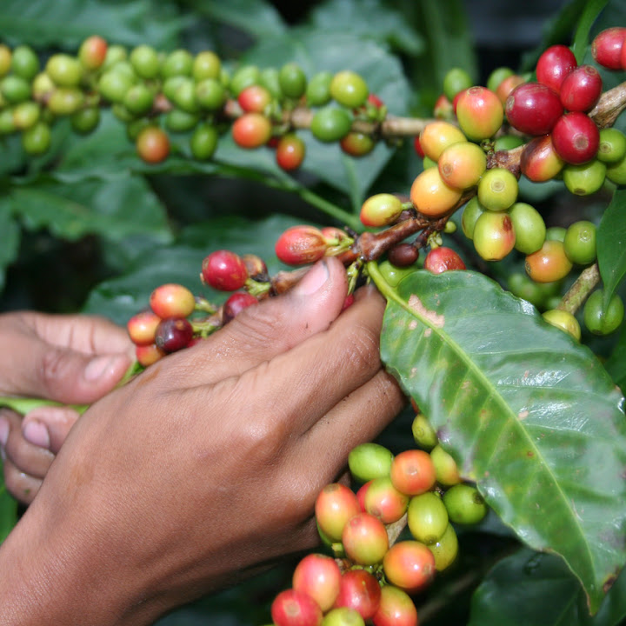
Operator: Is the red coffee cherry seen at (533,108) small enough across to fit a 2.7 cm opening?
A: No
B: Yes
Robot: B
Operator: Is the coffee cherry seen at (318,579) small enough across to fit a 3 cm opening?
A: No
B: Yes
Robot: B
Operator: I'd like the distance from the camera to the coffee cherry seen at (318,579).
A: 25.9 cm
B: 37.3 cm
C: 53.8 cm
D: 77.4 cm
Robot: A
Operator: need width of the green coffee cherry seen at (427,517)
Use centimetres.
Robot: 1.1 cm
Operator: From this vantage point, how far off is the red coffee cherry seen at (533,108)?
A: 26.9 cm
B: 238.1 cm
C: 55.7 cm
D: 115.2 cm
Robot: A
